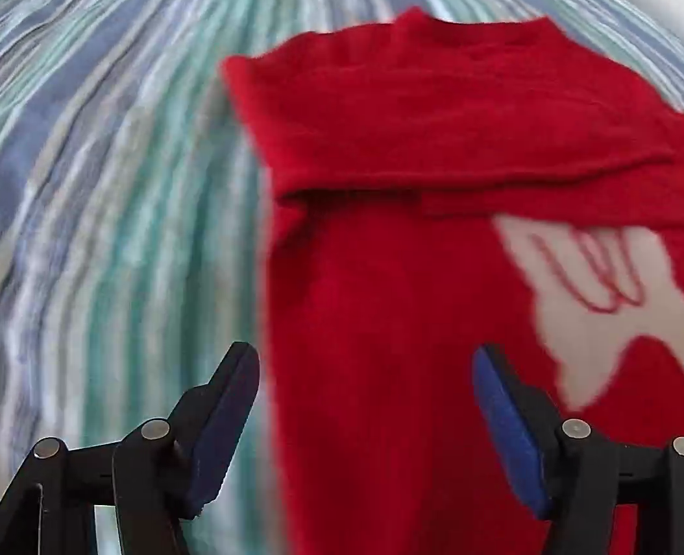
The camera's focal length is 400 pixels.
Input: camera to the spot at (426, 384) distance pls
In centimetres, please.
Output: 15.0 centimetres.
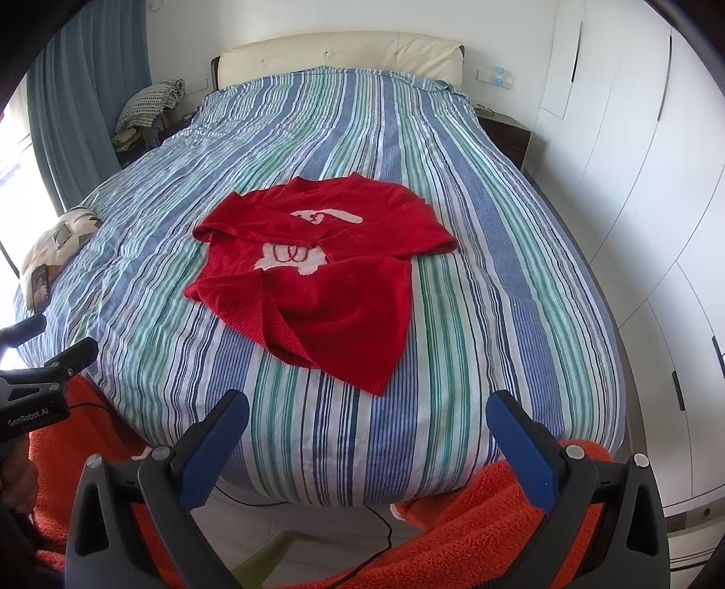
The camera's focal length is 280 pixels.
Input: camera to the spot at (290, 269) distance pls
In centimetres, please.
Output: 38.8 centimetres.
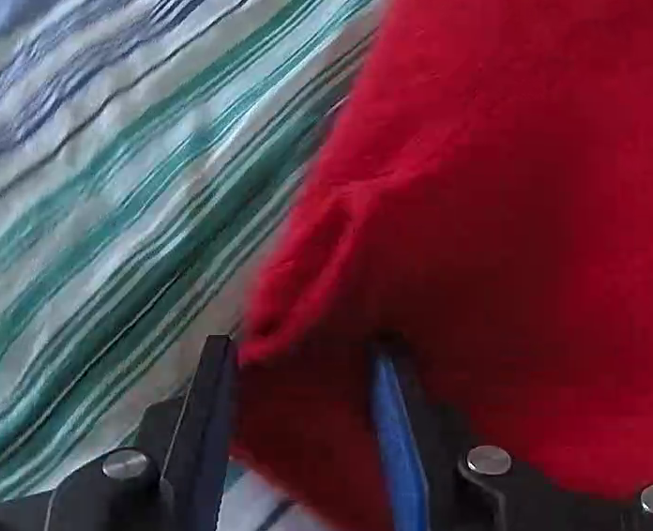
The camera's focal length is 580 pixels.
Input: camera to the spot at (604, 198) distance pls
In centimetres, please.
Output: 12.4 centimetres.
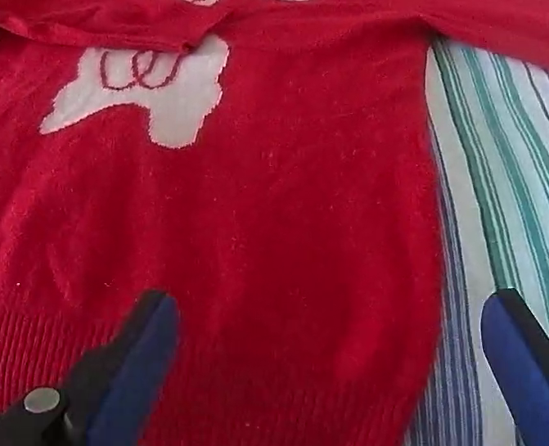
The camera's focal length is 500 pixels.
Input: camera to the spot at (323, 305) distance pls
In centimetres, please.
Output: 20.2 centimetres.
